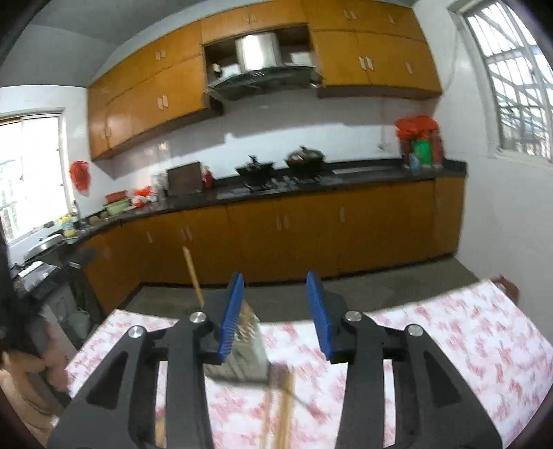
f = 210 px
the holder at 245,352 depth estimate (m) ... 0.3
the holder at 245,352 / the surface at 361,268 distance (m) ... 1.4
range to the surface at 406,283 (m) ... 1.3
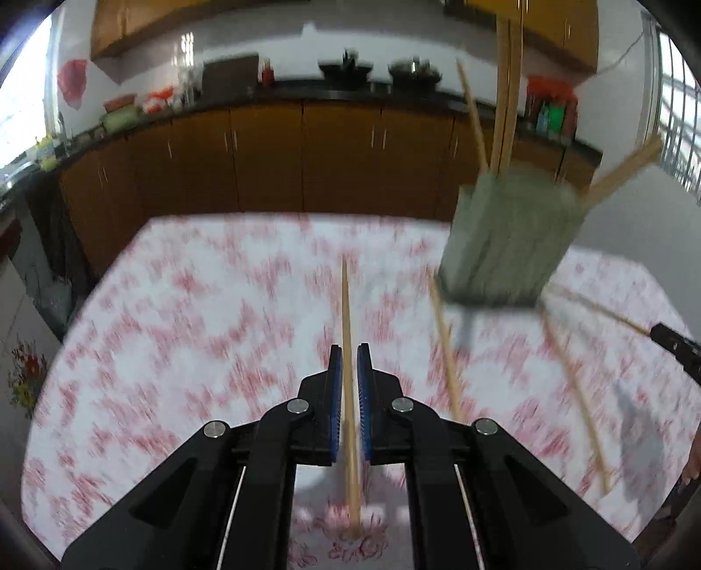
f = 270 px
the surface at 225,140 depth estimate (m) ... 1.2
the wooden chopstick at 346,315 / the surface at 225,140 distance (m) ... 1.4
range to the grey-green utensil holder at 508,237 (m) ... 0.2
